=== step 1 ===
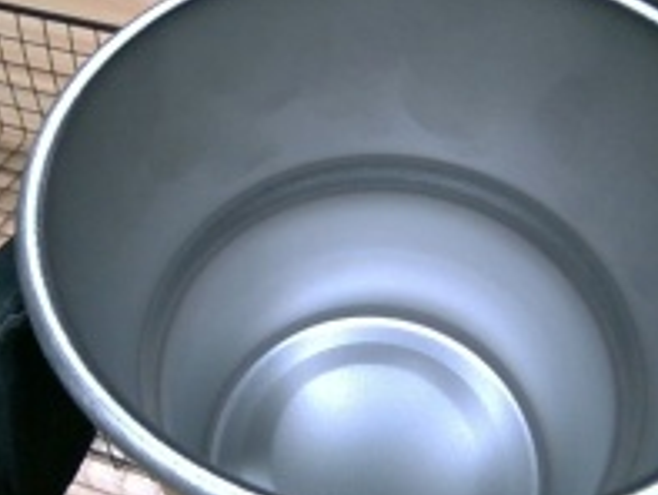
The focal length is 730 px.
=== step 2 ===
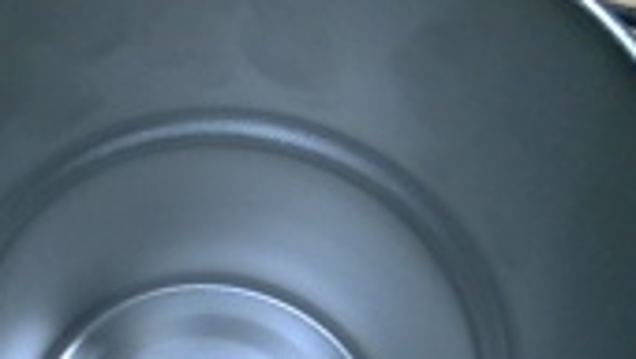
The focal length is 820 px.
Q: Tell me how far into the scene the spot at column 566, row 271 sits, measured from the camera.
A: 0.090 m
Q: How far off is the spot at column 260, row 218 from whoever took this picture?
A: 0.120 m
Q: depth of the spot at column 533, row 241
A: 0.095 m
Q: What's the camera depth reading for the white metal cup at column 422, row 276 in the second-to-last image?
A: 0.125 m
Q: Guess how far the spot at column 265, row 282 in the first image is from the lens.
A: 0.119 m
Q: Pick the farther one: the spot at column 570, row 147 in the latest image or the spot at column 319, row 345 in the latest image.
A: the spot at column 319, row 345 in the latest image
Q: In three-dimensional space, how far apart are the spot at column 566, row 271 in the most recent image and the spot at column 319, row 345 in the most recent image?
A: 0.047 m
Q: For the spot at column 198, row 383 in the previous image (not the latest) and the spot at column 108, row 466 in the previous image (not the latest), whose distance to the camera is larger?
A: the spot at column 108, row 466 in the previous image (not the latest)
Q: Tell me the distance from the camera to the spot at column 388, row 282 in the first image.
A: 0.127 m
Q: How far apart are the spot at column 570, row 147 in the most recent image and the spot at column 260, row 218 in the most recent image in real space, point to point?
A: 0.046 m
